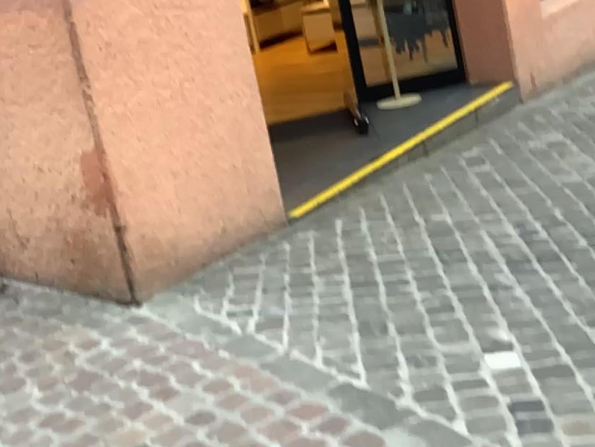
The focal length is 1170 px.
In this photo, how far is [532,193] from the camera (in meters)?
4.87

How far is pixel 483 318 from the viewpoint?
11.8ft

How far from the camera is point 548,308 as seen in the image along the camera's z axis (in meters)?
3.62

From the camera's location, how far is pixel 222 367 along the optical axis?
3.47 meters

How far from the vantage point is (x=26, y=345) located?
151 inches

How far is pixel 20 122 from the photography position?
4081 millimetres

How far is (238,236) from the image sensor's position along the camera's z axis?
4534mm

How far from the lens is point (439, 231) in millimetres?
4482

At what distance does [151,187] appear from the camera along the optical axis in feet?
13.5
